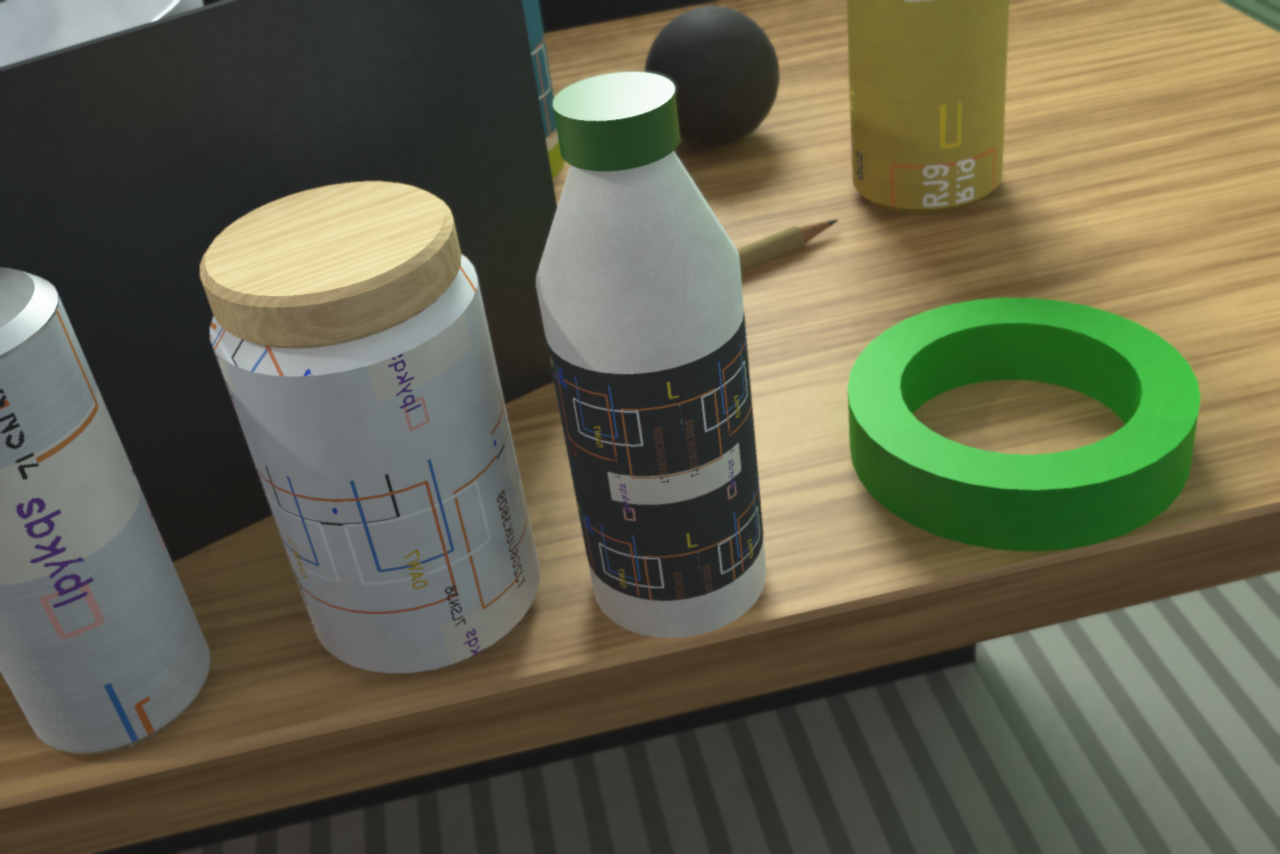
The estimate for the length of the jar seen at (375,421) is 0.139 m.
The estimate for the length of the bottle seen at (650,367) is 0.162 m.
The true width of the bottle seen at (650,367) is 0.052 m.
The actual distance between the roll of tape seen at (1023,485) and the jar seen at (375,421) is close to 0.190 m.
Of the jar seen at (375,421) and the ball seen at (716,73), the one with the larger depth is the ball.
